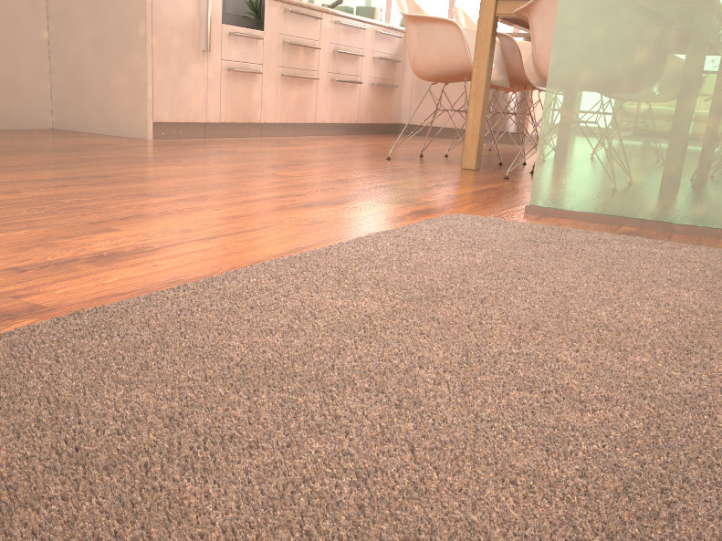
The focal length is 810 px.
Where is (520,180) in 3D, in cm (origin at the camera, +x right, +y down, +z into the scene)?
(73, -40, 377)

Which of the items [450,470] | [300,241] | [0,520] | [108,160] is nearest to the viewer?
[0,520]

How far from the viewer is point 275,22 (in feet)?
18.3

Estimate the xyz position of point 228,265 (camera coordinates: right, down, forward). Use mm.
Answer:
(-245, -8, 1499)

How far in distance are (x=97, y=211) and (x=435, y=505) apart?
63.3 inches

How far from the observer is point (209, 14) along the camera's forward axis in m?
4.86

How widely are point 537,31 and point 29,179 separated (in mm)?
2268

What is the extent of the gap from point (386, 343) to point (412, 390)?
17 cm

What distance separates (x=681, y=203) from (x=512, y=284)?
1182 millimetres

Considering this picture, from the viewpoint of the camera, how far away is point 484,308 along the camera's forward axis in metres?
1.24

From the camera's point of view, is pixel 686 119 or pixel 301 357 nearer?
pixel 301 357

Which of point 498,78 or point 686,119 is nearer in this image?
point 686,119

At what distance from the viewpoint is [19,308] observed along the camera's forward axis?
3.66ft

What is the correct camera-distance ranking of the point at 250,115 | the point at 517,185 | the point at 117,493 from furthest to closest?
the point at 250,115, the point at 517,185, the point at 117,493

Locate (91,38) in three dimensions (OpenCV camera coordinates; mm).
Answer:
(-1501, -1281, 4645)

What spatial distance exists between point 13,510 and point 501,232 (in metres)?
1.62

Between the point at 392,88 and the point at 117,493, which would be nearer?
the point at 117,493

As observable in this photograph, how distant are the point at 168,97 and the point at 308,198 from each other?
2.44 meters

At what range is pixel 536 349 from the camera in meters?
1.04

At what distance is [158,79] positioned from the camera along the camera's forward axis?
15.1 ft

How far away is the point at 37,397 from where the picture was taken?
29.9 inches

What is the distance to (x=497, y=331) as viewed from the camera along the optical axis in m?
1.11

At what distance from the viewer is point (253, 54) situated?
5392 mm
